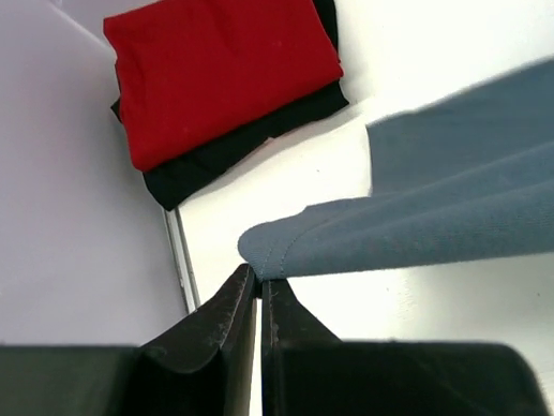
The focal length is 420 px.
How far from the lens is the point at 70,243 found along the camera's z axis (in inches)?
18.17

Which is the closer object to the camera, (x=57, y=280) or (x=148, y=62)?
(x=57, y=280)

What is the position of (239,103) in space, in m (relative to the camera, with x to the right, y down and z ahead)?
(-0.040, -0.111, 0.453)

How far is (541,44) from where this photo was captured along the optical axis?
41.4 cm

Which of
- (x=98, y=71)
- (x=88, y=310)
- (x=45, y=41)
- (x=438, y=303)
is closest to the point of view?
(x=438, y=303)

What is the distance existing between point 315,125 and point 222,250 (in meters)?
0.189

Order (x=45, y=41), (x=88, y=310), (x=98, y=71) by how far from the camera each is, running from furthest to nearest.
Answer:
(x=98, y=71)
(x=45, y=41)
(x=88, y=310)

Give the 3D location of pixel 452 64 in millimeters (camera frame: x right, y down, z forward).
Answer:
(186, -151, 447)

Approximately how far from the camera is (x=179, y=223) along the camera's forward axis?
55.8 cm

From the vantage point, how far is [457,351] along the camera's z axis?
0.035 meters

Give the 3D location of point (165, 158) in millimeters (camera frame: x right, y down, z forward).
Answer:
(-134, -60, 505)

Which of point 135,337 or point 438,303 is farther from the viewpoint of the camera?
point 135,337

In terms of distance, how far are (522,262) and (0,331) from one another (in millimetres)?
473

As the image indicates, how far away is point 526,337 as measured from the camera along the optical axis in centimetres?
37.1

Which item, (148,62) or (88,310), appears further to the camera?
(148,62)

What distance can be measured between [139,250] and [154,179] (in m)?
0.100

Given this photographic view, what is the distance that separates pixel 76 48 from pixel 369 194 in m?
0.476

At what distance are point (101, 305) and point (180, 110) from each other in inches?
9.36

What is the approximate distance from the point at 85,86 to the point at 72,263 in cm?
27.7

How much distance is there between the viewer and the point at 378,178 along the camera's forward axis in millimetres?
454

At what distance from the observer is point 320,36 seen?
43.0 centimetres

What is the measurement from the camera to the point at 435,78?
0.452m

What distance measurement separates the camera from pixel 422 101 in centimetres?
45.3
